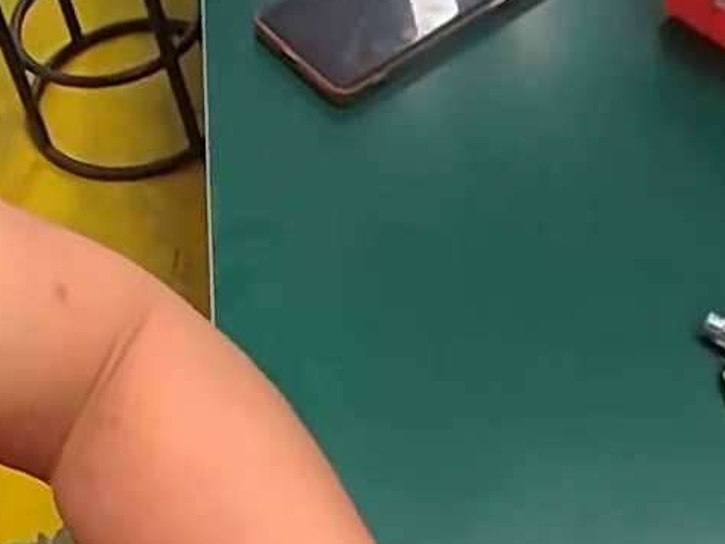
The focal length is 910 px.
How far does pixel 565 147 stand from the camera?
563mm

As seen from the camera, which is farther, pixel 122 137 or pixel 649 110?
pixel 122 137

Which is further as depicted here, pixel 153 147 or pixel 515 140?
pixel 153 147

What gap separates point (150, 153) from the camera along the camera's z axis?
1611 millimetres

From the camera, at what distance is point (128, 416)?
0.270 m

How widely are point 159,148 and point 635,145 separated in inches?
46.11

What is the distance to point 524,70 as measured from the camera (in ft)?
1.666

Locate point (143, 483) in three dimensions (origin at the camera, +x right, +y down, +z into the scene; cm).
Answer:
(-6.3, 6.1, 26.2)

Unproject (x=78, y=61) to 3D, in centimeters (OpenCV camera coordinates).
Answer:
(-52.2, -38.6, 165.8)

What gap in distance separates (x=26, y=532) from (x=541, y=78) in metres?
0.940

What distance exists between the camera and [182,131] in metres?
1.521

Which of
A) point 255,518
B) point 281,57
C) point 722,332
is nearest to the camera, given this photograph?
point 255,518

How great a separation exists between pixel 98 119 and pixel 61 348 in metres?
1.428

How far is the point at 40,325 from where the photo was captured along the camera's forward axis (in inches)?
10.72

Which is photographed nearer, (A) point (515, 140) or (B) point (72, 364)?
(B) point (72, 364)

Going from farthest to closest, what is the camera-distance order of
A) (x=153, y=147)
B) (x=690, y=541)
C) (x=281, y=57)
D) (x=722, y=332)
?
(x=153, y=147) > (x=690, y=541) > (x=281, y=57) > (x=722, y=332)

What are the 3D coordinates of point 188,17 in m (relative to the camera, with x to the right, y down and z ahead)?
(-0.297, -0.433, 1.541)

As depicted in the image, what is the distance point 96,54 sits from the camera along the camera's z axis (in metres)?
1.612

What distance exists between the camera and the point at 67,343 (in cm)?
27.3

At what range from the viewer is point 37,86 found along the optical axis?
1.441 meters

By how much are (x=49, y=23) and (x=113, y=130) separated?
0.269 meters

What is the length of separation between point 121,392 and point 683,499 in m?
0.503
